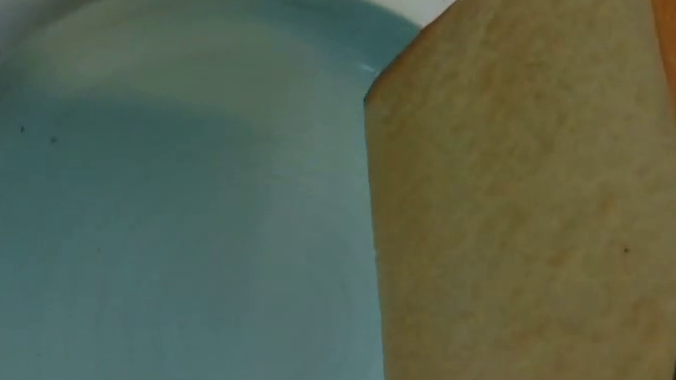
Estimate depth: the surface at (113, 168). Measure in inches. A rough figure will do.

10 inches, roughly.

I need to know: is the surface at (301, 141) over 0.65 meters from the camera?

no

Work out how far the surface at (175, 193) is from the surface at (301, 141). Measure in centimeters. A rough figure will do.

4 centimeters

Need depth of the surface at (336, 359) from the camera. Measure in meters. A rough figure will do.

I'd say 0.26 meters.

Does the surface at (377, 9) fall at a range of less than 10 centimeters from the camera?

no

